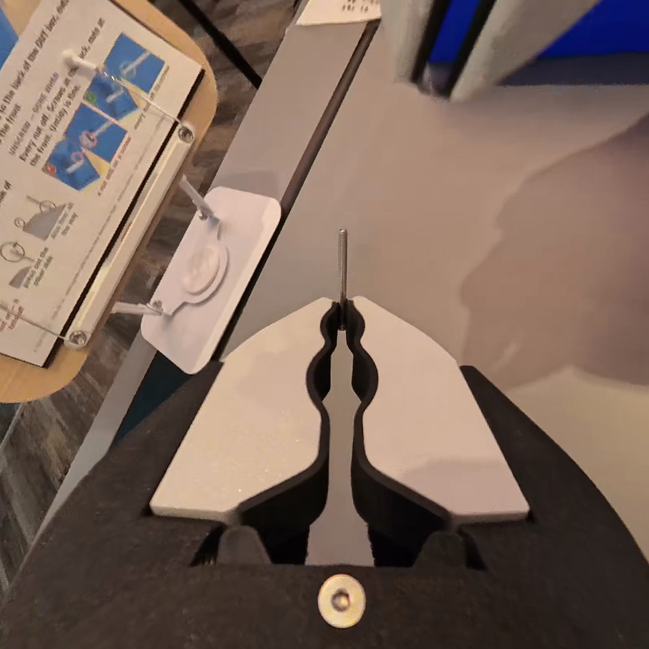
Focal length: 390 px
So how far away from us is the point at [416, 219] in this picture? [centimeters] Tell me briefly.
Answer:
The depth is 34.7 centimetres.
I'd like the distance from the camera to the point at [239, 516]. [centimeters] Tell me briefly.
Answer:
Somewhere near 6.4 centimetres.
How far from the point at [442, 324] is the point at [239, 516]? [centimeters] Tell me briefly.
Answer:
Estimated: 26.4 centimetres.
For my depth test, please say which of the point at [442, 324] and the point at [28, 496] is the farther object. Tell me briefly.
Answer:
The point at [28, 496], by depth.
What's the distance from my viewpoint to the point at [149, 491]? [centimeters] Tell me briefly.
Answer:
Roughly 6.7 centimetres.
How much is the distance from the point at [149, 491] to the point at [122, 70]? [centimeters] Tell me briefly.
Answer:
Straight line: 36.5 centimetres.
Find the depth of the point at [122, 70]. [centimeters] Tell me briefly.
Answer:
That's 32.2 centimetres.
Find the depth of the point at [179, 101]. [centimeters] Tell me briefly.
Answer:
It's roughly 33.5 centimetres from the lens.
